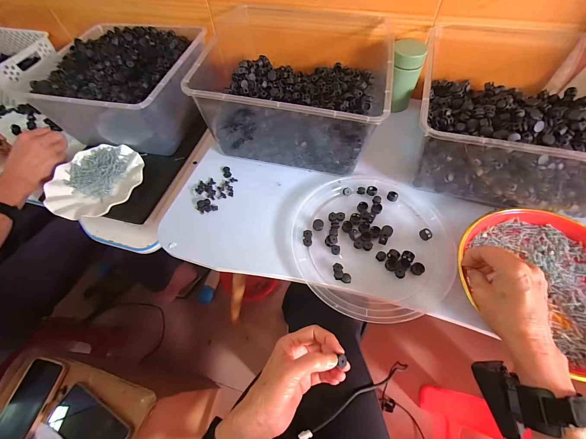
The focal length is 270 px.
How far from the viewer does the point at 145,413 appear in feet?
1.67

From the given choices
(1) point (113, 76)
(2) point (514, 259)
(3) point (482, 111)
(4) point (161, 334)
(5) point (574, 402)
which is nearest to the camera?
(5) point (574, 402)

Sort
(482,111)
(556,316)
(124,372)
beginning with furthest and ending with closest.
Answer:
(124,372) → (482,111) → (556,316)

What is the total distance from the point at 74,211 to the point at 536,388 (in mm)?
711

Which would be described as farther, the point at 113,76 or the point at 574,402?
the point at 113,76

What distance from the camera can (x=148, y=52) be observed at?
2.019 feet

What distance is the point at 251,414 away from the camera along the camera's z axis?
0.26 meters

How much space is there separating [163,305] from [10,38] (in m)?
0.96

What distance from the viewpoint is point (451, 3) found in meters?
0.45

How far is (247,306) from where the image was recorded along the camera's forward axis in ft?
3.37

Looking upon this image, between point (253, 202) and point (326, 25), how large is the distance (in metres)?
0.39

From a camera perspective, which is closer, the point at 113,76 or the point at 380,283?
the point at 380,283

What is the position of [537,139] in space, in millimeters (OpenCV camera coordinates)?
(369, -121, 404)

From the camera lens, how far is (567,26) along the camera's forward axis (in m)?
0.43

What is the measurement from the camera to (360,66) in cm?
56.9

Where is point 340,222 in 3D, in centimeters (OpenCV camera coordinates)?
(7.6, 0.5, 42.7)

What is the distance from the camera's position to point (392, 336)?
987mm

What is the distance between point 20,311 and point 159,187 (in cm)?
45.3

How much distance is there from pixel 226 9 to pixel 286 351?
635mm

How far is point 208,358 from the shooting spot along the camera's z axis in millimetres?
953

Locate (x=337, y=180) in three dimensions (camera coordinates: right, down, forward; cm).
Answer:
(7.8, -6.8, 46.6)

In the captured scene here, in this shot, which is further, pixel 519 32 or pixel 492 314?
pixel 519 32

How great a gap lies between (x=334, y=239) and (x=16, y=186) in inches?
23.89
